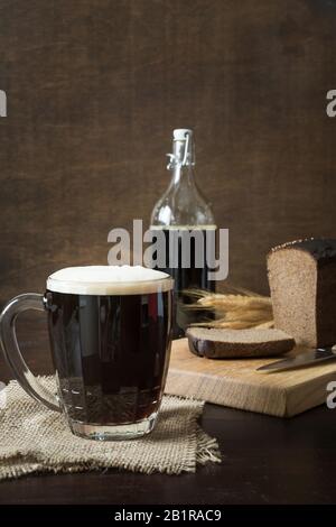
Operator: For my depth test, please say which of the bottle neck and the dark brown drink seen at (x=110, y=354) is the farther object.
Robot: bottle neck
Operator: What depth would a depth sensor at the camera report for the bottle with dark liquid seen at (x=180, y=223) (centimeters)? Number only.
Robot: 143
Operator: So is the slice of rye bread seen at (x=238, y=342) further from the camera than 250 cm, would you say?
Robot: no
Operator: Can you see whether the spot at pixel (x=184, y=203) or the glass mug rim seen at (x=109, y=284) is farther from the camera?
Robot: spot at pixel (x=184, y=203)
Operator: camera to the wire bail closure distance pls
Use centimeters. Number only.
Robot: 144
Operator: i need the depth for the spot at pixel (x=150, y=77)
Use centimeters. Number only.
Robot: 161
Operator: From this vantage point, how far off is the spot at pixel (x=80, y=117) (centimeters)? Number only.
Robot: 162
